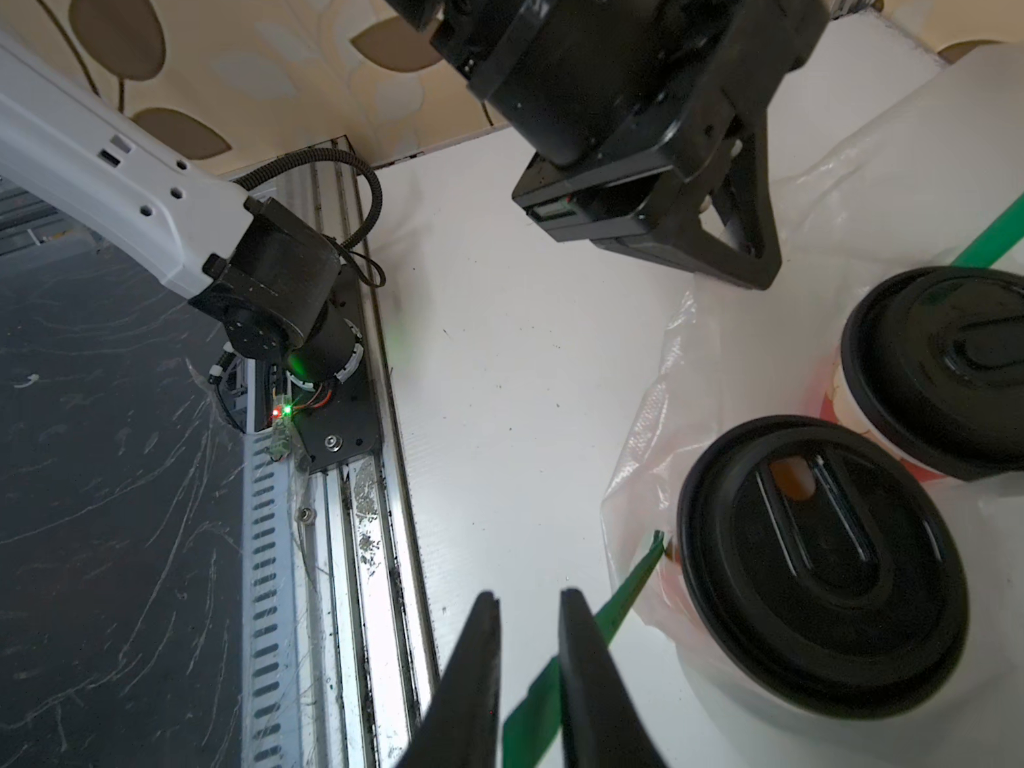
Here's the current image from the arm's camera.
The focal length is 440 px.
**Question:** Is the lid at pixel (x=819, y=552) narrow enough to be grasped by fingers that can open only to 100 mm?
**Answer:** Yes

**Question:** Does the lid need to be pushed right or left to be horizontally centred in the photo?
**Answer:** left

